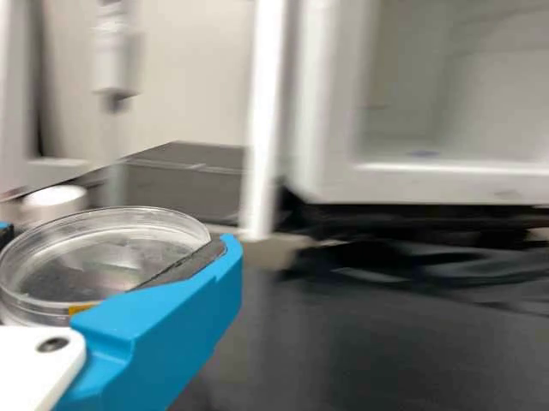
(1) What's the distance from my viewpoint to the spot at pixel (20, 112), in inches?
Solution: Somewhere near 16.7 inches.
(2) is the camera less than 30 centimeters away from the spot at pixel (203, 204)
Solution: Nope.
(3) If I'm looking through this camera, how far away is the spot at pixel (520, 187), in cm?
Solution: It's about 40.6 centimeters away.
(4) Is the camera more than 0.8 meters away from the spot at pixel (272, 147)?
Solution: Nope.
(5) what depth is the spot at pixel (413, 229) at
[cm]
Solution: 40.9 centimeters, roughly.
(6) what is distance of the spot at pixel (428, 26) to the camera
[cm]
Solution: Looks like 56.8 centimeters.
